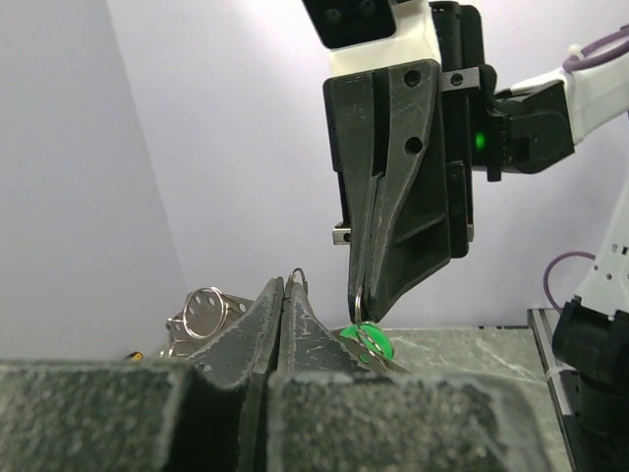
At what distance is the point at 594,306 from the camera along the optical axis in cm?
43.8

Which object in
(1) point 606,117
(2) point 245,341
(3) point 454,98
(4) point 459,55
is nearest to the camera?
(2) point 245,341

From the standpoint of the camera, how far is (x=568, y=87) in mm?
324

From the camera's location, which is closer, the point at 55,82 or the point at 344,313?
the point at 55,82

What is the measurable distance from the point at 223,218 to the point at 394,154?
0.73 meters

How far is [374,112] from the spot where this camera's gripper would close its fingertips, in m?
0.10

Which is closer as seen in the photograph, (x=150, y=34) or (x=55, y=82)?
(x=55, y=82)

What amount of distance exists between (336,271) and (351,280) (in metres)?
0.70

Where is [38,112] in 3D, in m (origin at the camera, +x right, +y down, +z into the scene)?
(-0.437, -0.196, 0.658)

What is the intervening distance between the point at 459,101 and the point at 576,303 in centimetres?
33.8

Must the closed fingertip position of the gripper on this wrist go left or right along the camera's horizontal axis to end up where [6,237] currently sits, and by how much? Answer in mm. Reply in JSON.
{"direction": "left", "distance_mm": 437}

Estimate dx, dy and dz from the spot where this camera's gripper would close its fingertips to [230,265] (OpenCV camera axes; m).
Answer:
(-0.173, 0.045, 0.772)

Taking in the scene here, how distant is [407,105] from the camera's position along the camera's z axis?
0.658 feet

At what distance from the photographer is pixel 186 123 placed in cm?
84.7

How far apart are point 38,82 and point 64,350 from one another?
0.43 meters

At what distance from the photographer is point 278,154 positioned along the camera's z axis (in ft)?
2.65

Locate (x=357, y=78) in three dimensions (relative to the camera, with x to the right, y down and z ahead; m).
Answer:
(0.021, -0.078, 0.210)

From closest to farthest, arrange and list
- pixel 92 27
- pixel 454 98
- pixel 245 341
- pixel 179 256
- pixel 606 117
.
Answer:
pixel 245 341
pixel 454 98
pixel 606 117
pixel 92 27
pixel 179 256

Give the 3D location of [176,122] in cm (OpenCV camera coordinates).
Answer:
(-28.0, -23.0, 85.3)

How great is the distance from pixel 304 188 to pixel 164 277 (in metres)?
0.37

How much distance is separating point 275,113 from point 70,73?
14.22 inches

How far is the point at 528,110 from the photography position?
0.31m

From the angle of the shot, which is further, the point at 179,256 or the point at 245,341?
the point at 179,256

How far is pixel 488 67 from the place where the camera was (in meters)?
0.30

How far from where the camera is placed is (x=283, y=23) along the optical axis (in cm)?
73.1

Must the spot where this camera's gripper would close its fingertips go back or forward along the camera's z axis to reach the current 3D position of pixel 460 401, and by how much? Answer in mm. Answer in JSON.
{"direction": "back", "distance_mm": 116}

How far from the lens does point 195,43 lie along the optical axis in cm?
79.1
